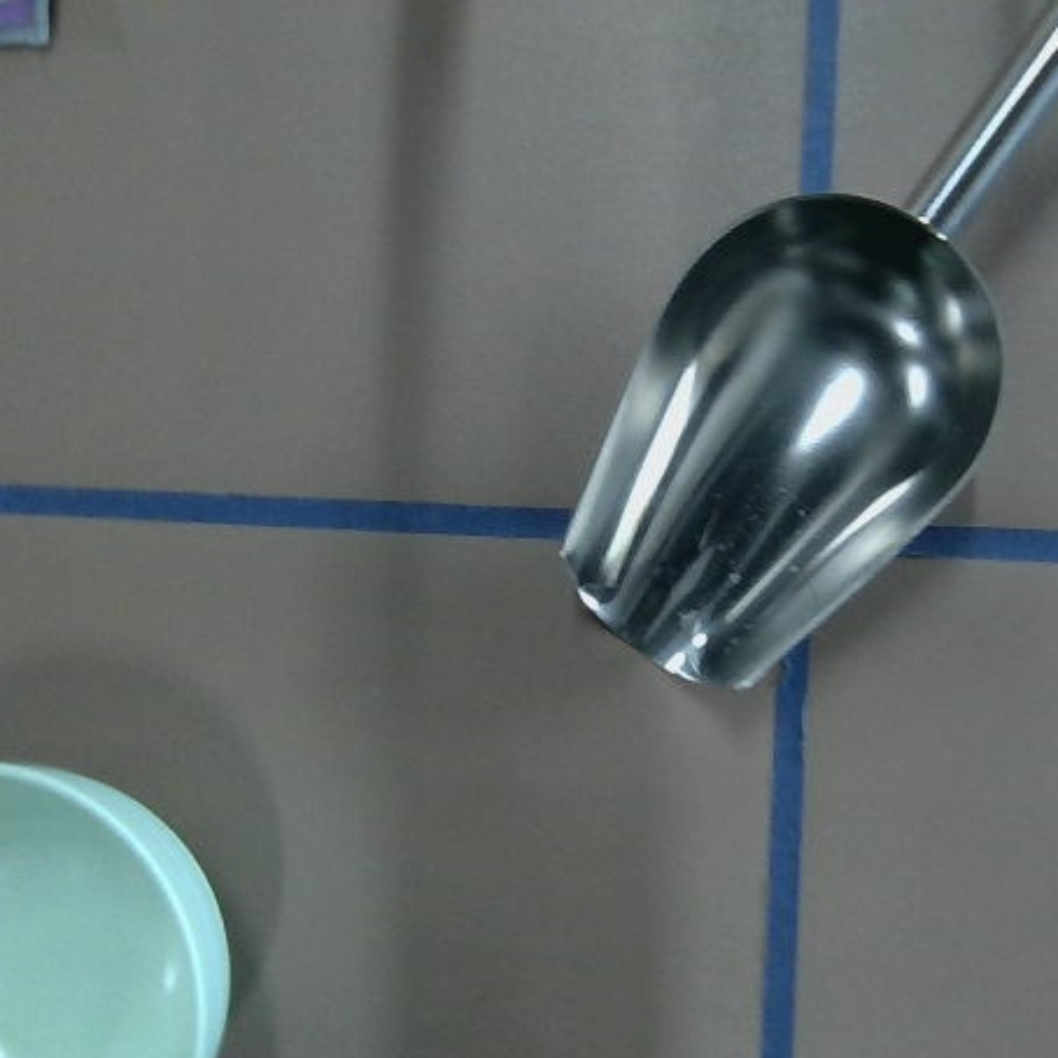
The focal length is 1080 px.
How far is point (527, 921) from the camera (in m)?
0.34
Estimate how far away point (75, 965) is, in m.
0.36
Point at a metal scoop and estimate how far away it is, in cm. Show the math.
Position in the image: (805, 413)
Edge pixels: (713, 244), (998, 386)
Apparent size = √((998 − 713)² + (386 − 244)²) = 318 px
True size ≈ 8.8 cm
Distance from the camera = focal length × true size / apparent size = 1080 × 8.8 / 318 = 29.9 cm
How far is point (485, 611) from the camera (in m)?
0.35
